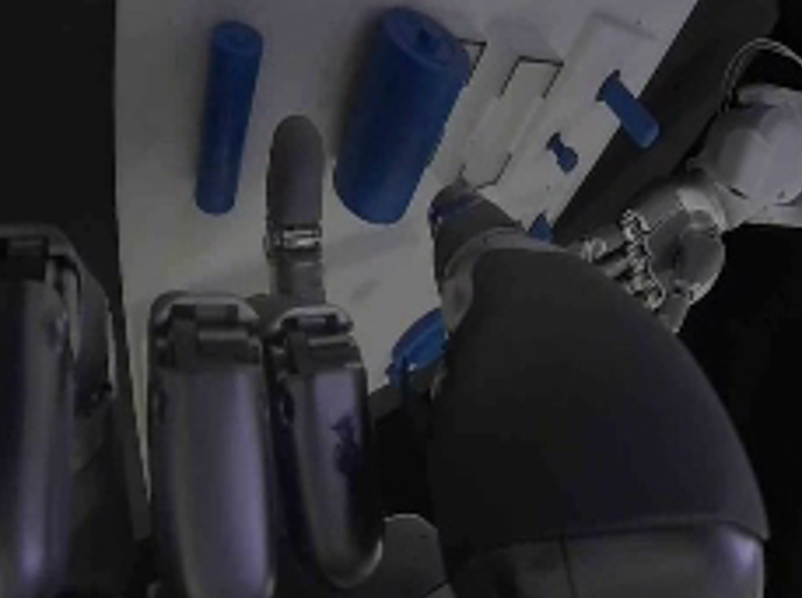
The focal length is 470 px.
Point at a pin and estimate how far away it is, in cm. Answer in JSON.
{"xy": [229, 106], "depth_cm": 11.0}
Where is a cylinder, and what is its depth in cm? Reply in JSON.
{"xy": [401, 106], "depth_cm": 13.0}
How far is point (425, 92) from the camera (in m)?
0.13
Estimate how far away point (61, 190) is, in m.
0.12
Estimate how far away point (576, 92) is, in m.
0.24
